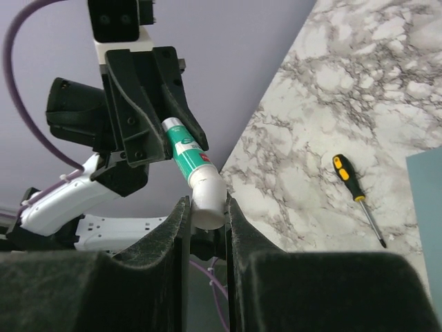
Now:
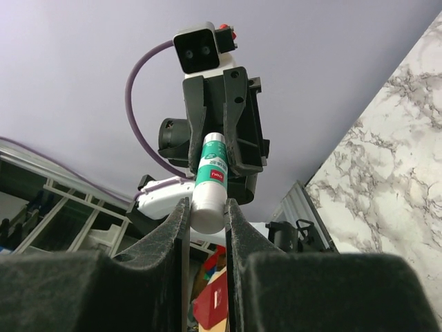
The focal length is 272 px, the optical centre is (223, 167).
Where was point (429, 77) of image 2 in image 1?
[312, 61]
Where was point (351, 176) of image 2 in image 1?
[258, 158]
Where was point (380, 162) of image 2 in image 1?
[280, 140]
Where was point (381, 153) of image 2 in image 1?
[281, 132]
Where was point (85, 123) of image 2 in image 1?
out of view
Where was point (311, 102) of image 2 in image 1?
[214, 90]
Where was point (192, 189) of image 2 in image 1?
[86, 185]
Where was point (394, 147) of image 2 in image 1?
[291, 125]
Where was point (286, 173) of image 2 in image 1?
hidden
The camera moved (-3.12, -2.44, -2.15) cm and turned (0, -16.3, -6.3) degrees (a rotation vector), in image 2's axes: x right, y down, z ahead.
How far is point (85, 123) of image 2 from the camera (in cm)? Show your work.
Match in image 1: out of view, so can't triangulate
Depth by eye ≈ 74.4 cm
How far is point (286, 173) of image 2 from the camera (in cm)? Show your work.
Match in image 1: hidden, so can't triangulate
Depth by eye ≈ 83.4 cm
